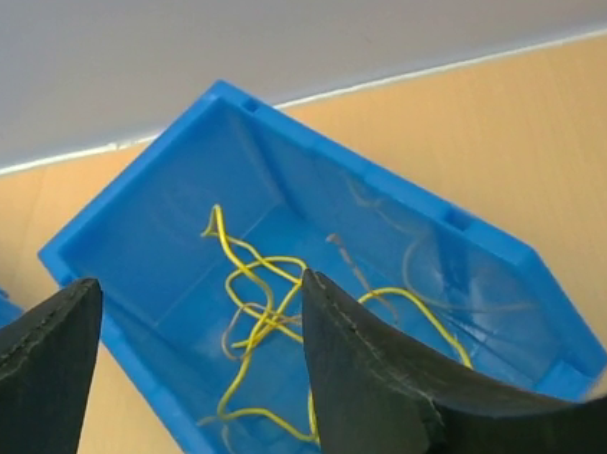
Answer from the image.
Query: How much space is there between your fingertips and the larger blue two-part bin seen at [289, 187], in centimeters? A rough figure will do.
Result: 23 centimeters.
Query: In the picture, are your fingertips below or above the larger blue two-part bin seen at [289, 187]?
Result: Below.
